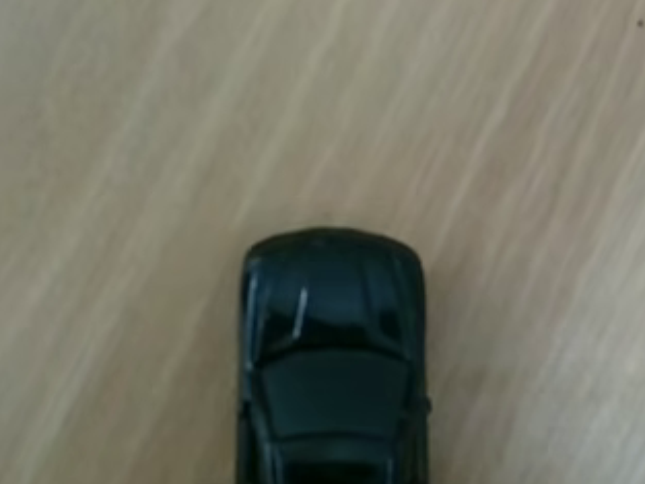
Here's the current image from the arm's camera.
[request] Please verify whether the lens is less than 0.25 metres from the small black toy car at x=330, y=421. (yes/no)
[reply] Yes.
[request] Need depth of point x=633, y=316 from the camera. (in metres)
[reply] About 0.131 metres.
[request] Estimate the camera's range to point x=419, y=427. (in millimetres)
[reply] About 108 millimetres.
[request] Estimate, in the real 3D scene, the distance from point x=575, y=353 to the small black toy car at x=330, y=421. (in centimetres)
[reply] About 4.9 centimetres.
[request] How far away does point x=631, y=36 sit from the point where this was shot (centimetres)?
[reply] About 13.5 centimetres.
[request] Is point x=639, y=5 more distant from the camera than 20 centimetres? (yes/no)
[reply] No.
